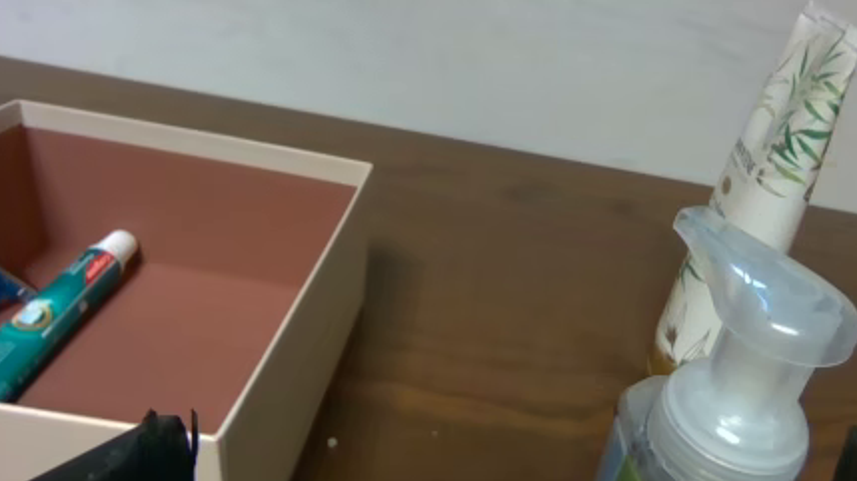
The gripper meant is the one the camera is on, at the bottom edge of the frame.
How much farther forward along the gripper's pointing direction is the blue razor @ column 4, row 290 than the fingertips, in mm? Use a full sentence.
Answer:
In the pointing direction, the distance still to close between the jaws and the blue razor @ column 4, row 290 is 208 mm.
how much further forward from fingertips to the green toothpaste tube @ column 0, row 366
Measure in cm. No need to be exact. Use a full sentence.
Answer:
The fingertips would draw even with the green toothpaste tube @ column 0, row 366 after a forward move of 16 cm.
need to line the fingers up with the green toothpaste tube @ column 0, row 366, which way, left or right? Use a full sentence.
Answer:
The side of the gripper that the green toothpaste tube @ column 0, row 366 is on is the left.
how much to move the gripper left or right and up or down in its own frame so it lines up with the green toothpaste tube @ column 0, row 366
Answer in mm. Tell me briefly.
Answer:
Move 224 mm left and 97 mm down.
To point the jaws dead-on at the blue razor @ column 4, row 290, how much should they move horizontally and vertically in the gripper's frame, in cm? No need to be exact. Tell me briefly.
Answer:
Move 26 cm left and 9 cm down.
